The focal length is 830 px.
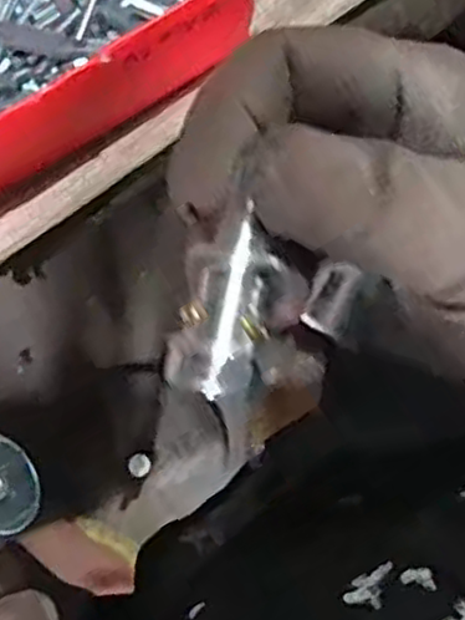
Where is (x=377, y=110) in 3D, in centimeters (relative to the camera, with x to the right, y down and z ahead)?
(3.2, -4.5, 18.9)

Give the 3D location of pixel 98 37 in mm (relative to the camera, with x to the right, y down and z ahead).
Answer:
(-52, -105, 315)

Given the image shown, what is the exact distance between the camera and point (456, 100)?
19.7 cm

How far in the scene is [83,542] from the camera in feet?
2.542

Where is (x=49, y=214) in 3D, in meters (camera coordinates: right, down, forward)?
(-0.071, -0.037, 0.313)

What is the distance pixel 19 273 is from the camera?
1.084ft

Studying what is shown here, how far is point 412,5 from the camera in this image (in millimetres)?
360

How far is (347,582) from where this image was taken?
0.275m

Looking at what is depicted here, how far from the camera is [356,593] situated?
0.872 feet

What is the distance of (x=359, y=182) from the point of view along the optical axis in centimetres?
17.3

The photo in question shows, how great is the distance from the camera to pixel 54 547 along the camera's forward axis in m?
0.749

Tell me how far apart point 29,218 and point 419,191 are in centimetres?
17.7

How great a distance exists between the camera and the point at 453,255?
185 millimetres
